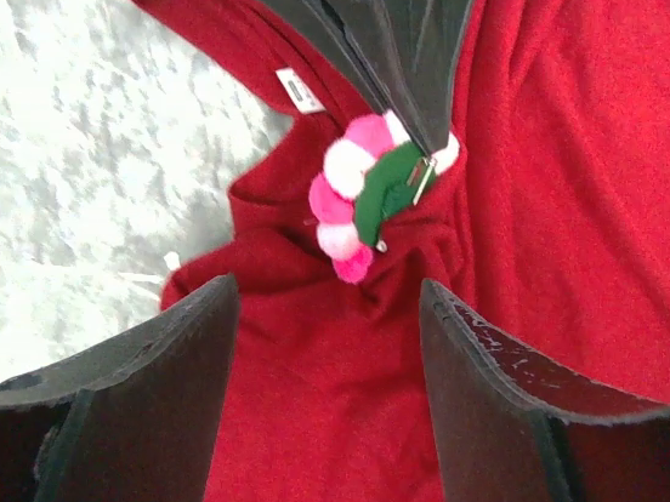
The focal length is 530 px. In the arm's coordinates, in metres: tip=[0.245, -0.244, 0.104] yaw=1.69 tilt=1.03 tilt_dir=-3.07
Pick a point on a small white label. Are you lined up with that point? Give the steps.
Small white label: at (306, 102)
Where the gripper would land if it went straight down: (321, 295)
Error right in the picture ≈ -0.008 m
Error up in the picture ≈ 0.086 m
Picture right, in the arm's axes = (cos(yaw), sin(yaw)) = (cos(1.69), sin(1.69)) = (-0.119, 0.993)
Picture up, in the arm's axes = (-sin(yaw), cos(yaw)) = (-0.993, -0.119)
Move = error right * picture right + error up * picture up = -0.008 * (-0.119, 0.993) + 0.086 * (-0.993, -0.119) = (-0.084, -0.018) m
Target = tip + move = (0.245, -0.244) + (-0.084, -0.018) = (0.161, -0.262) m
Distance to move = sqrt((-0.084)^2 + (-0.018)^2) = 0.086 m
Lined up (within 0.02 m)? 0.086 >= 0.02, so no
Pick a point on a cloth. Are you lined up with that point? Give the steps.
Cloth: at (641, 223)
Where the gripper would land if it went straight down: (321, 295)
Error right in the picture ≈ 0.157 m
Error up in the picture ≈ 0.036 m
Picture right, in the arm's axes = (cos(yaw), sin(yaw)) = (cos(1.69), sin(1.69)) = (-0.119, 0.993)
Picture up, in the arm's axes = (-sin(yaw), cos(yaw)) = (-0.993, -0.119)
Move = error right * picture right + error up * picture up = 0.157 * (-0.119, 0.993) + 0.036 * (-0.993, -0.119) = (-0.054, 0.152) m
Target = tip + move = (0.245, -0.244) + (-0.054, 0.152) = (0.191, -0.092) m
Distance to move = sqrt((-0.054)^2 + 0.152^2) = 0.161 m
Lined up (within 0.02 m)? 0.161 >= 0.02, so no
